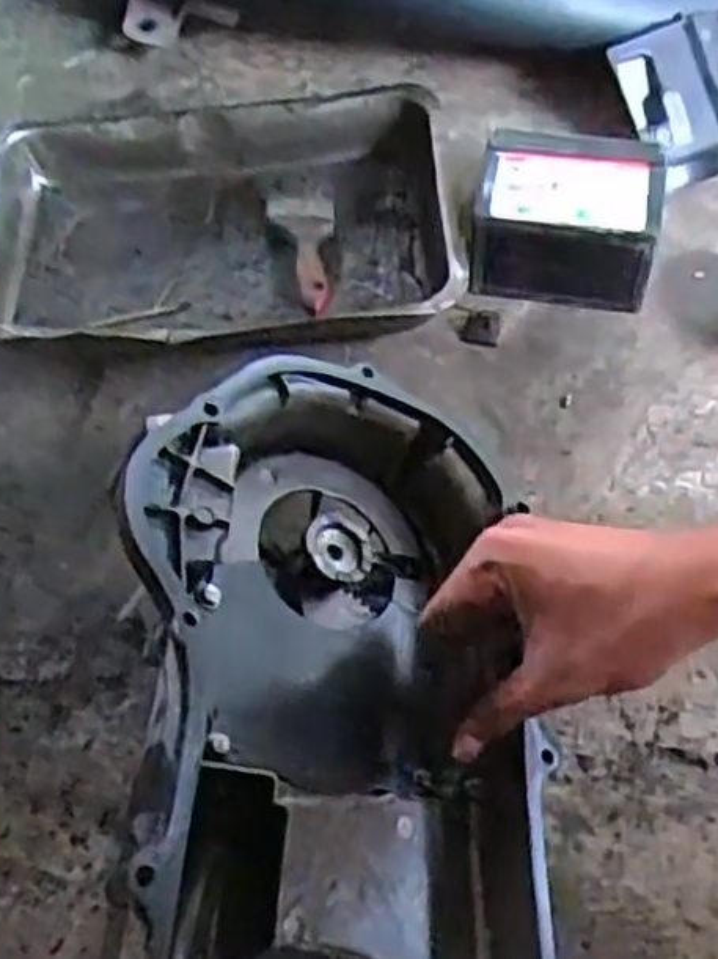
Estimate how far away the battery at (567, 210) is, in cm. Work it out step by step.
Endpoints: (472, 221), (662, 221)
Physical size ~ 12.0 cm
Size in pixels = 662 - 472 = 190 px
Focal length ~ 1000 px
Depth = focal length * physical size / size in pixels = 1000 * 12.0 / 190 = 63.2 cm
